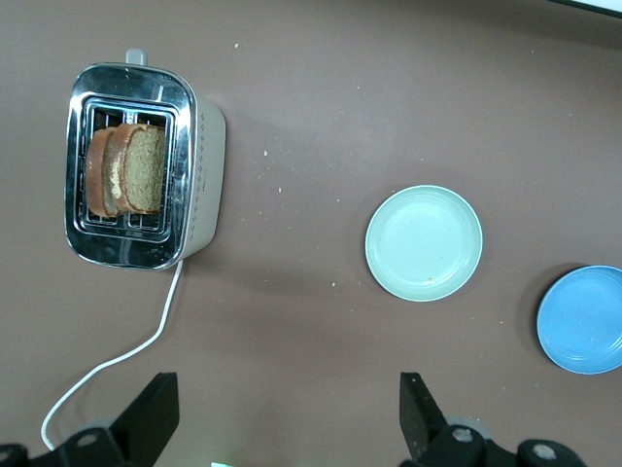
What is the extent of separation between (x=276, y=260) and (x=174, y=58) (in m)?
0.370

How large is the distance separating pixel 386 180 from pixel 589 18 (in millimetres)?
412

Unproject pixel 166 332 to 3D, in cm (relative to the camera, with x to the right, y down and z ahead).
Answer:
(-26.5, 16.9, 67.2)

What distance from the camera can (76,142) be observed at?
44.9 cm

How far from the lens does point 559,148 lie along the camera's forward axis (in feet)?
2.072

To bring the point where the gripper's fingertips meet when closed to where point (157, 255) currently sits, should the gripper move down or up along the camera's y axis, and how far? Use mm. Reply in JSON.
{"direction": "up", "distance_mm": 40}

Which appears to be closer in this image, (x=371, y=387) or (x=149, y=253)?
(x=149, y=253)

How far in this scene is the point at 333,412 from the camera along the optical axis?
696 mm

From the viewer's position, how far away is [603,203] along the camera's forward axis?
64.4cm

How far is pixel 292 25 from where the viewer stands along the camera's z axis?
602 millimetres

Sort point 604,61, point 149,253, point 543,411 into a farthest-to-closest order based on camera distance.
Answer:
point 543,411 → point 604,61 → point 149,253

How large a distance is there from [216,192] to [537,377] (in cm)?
66.3

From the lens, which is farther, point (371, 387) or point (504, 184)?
point (371, 387)

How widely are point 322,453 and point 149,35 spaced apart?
2.607 feet

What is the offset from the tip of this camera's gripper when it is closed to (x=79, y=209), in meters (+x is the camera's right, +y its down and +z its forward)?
(-0.279, -0.097, 0.295)

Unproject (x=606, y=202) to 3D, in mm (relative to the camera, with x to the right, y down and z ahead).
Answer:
(505, -60, 644)

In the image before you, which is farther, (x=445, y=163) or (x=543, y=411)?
(x=543, y=411)

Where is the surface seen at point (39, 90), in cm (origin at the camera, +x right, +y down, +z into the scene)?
(-45.1, -24.1, 61.3)

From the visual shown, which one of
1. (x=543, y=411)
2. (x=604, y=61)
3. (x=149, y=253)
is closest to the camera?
(x=149, y=253)

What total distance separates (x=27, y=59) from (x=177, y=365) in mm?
568

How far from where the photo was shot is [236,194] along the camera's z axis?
2.095 ft

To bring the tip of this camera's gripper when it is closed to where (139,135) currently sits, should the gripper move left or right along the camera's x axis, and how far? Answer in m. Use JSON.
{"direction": "left", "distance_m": 0.190}

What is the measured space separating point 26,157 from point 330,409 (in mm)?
689

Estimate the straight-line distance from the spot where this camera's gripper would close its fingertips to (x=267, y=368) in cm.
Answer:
55.3

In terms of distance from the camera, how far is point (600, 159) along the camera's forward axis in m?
0.634

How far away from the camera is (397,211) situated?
2.088ft

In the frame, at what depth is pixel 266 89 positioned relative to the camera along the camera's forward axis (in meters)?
0.615
